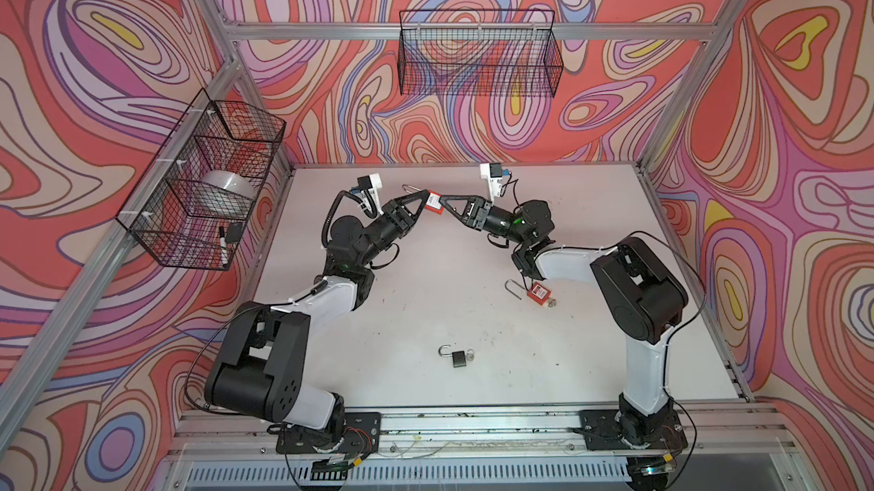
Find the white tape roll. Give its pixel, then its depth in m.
(219, 190), 0.703 m
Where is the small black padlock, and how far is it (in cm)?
(459, 359), 83.1 cm
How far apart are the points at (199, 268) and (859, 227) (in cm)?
113.9
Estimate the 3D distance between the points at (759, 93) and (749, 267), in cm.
38.6
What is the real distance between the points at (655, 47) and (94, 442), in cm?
140.5
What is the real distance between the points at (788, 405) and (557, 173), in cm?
78.7
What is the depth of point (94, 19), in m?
0.593
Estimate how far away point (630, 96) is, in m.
1.108
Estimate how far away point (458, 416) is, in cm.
77.8
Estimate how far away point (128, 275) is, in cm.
65.4
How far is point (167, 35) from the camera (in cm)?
74.7
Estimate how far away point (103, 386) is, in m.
0.599
